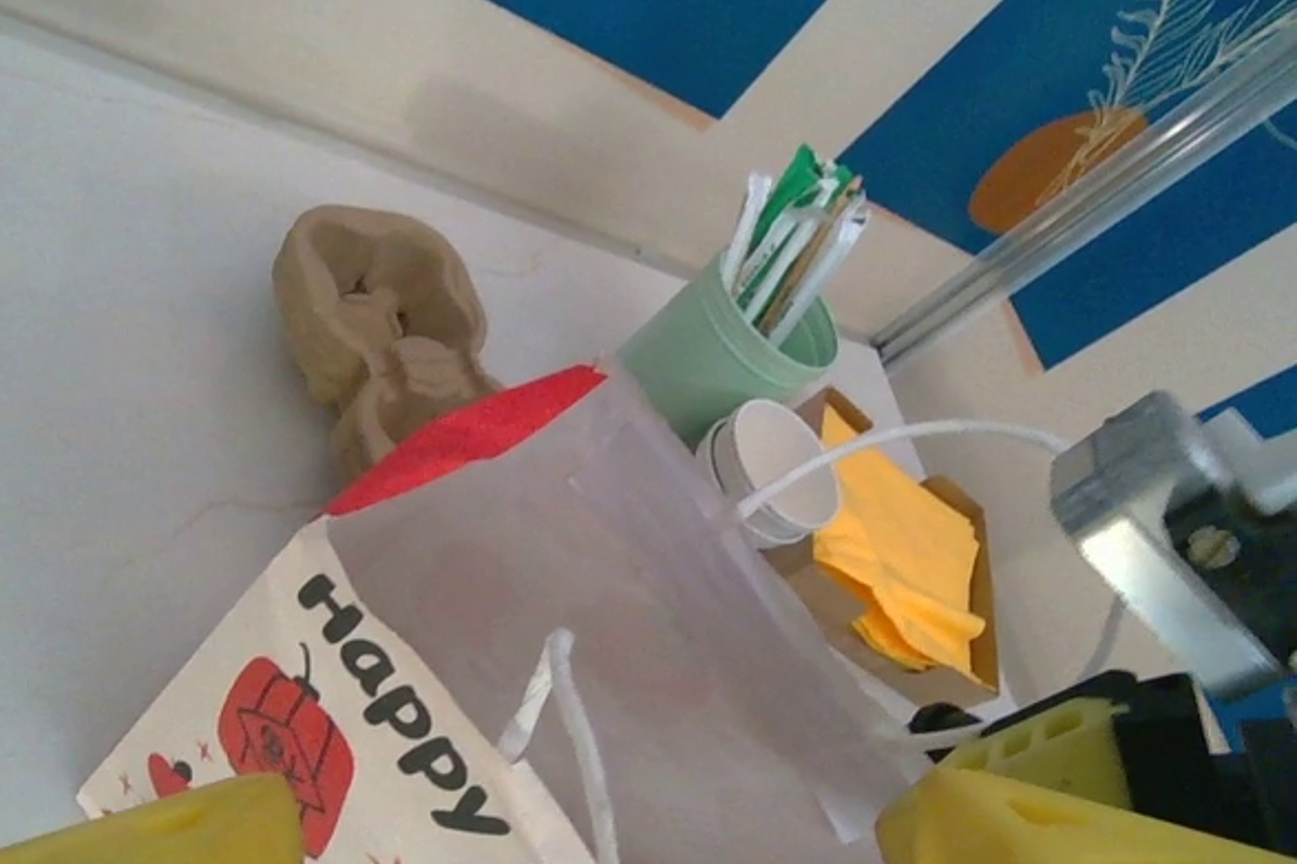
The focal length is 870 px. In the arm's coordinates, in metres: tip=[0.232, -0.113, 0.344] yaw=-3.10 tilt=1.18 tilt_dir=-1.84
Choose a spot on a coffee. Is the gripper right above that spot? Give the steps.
Coffee: pixel (767, 471)
Spot straight below the gripper: below the image
Error right in the image ≈ 0.258 m
Error up in the image ≈ 0.280 m
Image right, in the arm's axes = (cos(yaw), sin(yaw)) = (cos(-3.10), sin(-3.10)) = (-0.999, -0.042)
Image up, in the arm's axes = (-sin(yaw), cos(yaw)) = (0.042, -0.999)
Move = error right × image right + error up × image up = 0.258 × (-0.999, -0.042) + 0.280 × (0.042, -0.999) = (-0.246, -0.291) m
Target = tip + move = (0.232, -0.113) + (-0.246, -0.291) = (-0.014, -0.404) m
Length of the move = √((-0.246)² + (-0.291)²) = 0.381 m
Lined up (within 0.02 m)? 0.381 ≥ 0.02, so no
